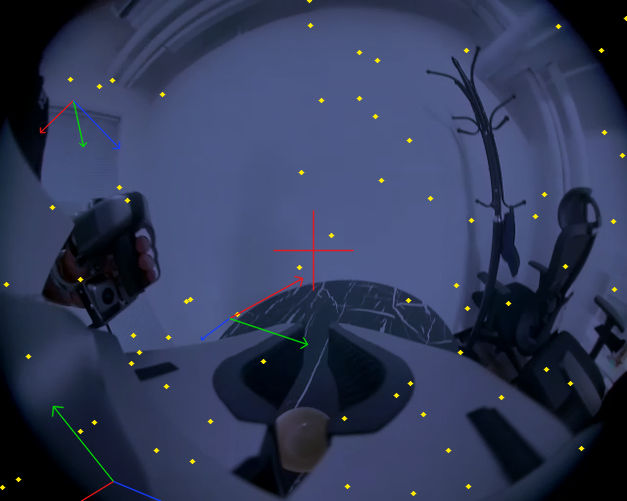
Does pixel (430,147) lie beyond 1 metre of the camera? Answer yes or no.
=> No
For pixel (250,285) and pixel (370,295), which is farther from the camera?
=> Pixel (250,285)
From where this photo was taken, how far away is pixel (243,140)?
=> 0.656 metres
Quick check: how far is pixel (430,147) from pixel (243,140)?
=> 1.007 metres
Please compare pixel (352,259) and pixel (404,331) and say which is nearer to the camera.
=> Pixel (404,331)
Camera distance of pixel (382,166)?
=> 0.633 metres
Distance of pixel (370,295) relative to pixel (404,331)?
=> 0.235 metres
